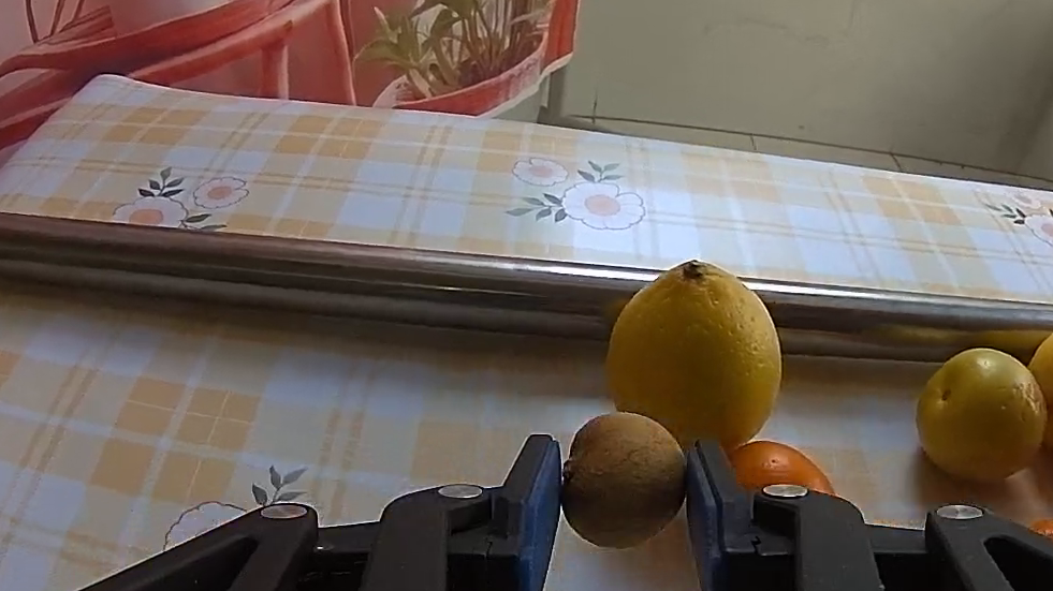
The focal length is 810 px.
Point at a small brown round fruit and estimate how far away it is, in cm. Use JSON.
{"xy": [624, 477], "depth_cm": 13.3}
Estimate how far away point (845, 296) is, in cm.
29.3
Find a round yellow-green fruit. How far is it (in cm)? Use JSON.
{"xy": [696, 356], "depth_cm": 22.8}
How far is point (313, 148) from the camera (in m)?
0.38
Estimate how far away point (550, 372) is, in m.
0.28
